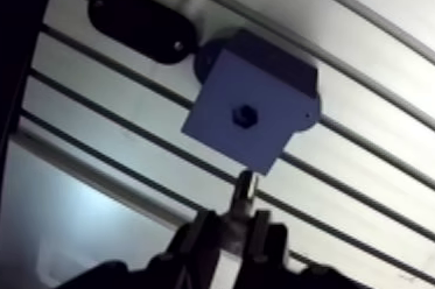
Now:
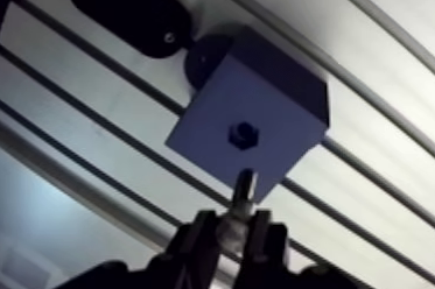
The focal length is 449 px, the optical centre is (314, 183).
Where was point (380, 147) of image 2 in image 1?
[373, 120]
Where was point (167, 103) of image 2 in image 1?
[181, 101]
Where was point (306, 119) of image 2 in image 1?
[297, 97]
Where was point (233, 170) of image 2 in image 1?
[240, 148]
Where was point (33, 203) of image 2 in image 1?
[74, 207]
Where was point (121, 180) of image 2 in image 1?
[151, 176]
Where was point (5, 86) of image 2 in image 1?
[40, 104]
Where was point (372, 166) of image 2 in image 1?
[369, 138]
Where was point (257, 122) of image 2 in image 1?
[255, 104]
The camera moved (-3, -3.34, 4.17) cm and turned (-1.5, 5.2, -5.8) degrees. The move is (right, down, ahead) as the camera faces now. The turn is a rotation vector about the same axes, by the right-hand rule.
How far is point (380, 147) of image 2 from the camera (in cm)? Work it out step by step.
Match in image 1: (373, 120)
Lens distortion: small
Corrected for the turn = (373, 120) rotated by (1.5, -5.2, 5.8) degrees = (339, 113)
Parallax in x = 339 − 380 = -41 px
Pixels from centre = 339 − 314 = 25 px
Depth = (focal length × move right − pixels from centre × move ahead) ÷ parallax = (449 × (-3) − 25 × 4.17) ÷ (-41) = (-1347 − 104.25) ÷ (-41) = -1451.25 ÷ (-41) = 35.4 cm
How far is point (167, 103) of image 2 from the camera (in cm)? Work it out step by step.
Match in image 1: (181, 101)
Lens distortion: too large to triangulate
Depth ≈ 33.3 cm
